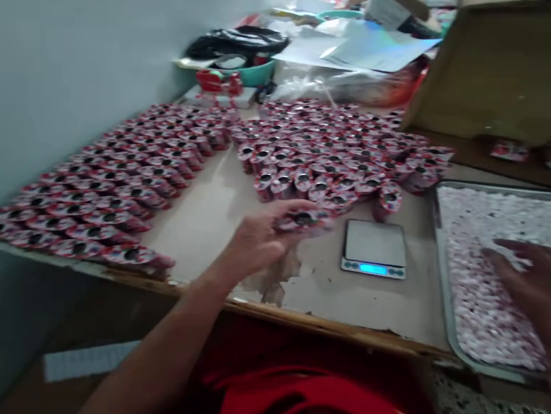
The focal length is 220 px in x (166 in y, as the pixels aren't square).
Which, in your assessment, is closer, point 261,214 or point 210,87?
point 261,214

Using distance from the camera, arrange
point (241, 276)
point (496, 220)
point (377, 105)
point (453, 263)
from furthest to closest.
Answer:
point (377, 105) > point (496, 220) > point (453, 263) > point (241, 276)

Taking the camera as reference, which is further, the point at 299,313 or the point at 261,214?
the point at 299,313

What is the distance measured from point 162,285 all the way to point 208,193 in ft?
0.830

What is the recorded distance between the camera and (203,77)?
0.687m

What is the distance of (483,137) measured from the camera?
54.4 cm

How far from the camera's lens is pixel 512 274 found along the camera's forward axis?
28.4 cm

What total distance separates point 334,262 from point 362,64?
2.853ft

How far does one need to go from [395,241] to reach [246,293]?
0.942 feet

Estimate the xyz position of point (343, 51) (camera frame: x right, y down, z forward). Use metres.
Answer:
(0.245, -0.744, 0.715)

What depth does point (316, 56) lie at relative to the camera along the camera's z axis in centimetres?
70.5

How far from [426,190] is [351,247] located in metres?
0.234

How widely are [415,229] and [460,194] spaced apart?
14.5cm

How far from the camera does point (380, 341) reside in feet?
1.055

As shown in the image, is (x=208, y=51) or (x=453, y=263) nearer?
(x=453, y=263)

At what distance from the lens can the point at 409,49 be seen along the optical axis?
0.697 metres

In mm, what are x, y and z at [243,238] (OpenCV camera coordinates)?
(-35, 46, 260)

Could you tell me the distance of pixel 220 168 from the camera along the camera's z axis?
1.896 feet

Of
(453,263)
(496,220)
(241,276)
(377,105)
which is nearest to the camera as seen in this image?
(241,276)

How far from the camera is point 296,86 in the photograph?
0.653 m

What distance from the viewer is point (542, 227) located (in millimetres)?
388

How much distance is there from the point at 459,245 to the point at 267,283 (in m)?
0.351

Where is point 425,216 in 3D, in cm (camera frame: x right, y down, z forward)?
(31.9, 2.6, 44.9)
